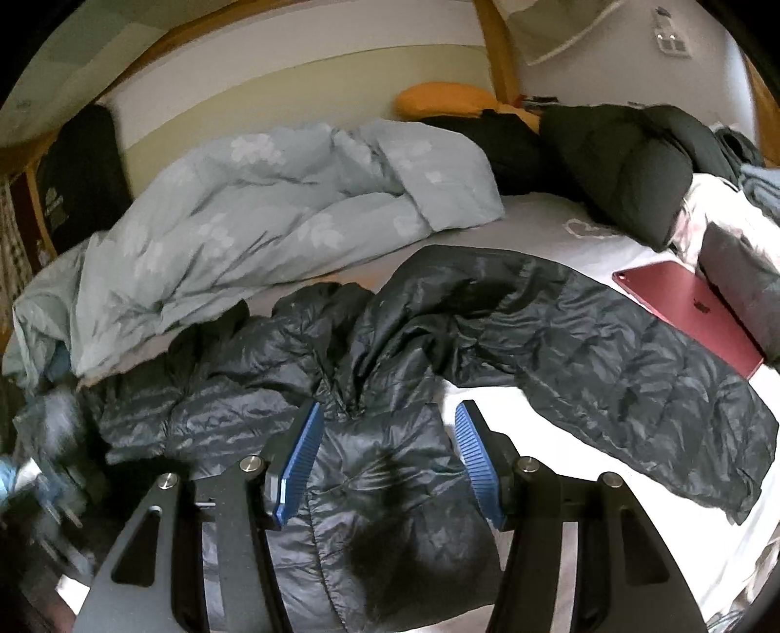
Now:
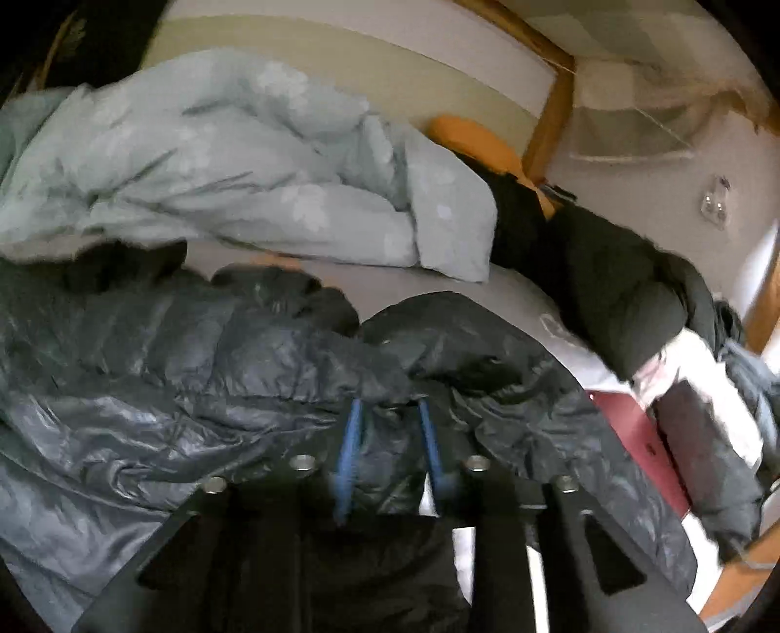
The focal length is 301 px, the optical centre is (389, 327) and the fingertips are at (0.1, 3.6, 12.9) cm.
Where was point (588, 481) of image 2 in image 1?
[610, 356]
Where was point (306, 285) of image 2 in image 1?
[328, 288]
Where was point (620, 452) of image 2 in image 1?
[645, 319]
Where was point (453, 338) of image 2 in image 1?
[428, 279]
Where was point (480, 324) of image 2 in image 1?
[450, 259]
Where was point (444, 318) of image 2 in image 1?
[420, 268]
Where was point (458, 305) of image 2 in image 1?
[429, 253]
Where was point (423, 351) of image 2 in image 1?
[407, 299]
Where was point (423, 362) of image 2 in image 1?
[410, 305]
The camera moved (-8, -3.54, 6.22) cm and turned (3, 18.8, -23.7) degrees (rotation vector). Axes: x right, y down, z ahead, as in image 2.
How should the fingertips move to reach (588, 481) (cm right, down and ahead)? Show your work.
In image 1: (610, 356)
Lens distortion: too large to triangulate
Estimated depth ≈ 19.0 cm
Right of the camera ≈ 17.0 cm
Down from the camera ≈ 13.2 cm
From the fingertips = (right, down, depth) - fingertips = (17.0, 13.2, 19.0) - (0.1, 3.6, 12.9) = (16.9, 9.6, 6.1) cm
Would the fingertips close on that exact spot? no
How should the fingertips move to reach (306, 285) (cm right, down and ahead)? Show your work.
In image 1: (328, 288)
Lens distortion: small
With the camera's turn undone = (328, 288) rotated by (-3, -18.8, 23.7) degrees = (239, 255)
Shift in x = 239 - 306 = -67 px
Pixels from centre = 239 - 389 = -150 px
Depth = (focal length × move right - pixels from centre × move ahead) / shift = (301 × (-8) - (-150) × 6.22) / (-67) = (-2408 - (-933)) / (-67) = -1475 / (-67) = 22.0 cm
Right of the camera ≈ -6.3 cm
Down from the camera ≈ -3.2 cm
From the fingertips = (right, down, depth) - fingertips = (-6.3, -3.2, 22.0) - (0.1, 3.6, 12.9) = (-6.4, -6.8, 9.1) cm
Would the fingertips close on that exact spot? no
